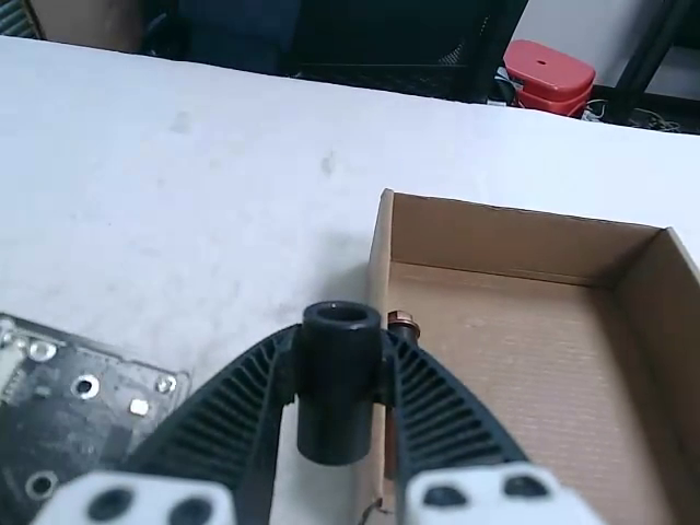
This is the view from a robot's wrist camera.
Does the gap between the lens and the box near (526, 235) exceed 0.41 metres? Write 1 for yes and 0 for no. 0
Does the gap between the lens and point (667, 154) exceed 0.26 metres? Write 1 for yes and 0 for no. 1
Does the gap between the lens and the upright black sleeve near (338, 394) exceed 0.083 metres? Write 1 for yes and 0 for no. 1
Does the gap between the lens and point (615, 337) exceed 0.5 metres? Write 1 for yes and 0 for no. 0
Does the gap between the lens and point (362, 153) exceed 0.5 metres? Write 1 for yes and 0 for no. 0
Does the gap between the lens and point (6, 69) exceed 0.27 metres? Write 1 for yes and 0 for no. 1
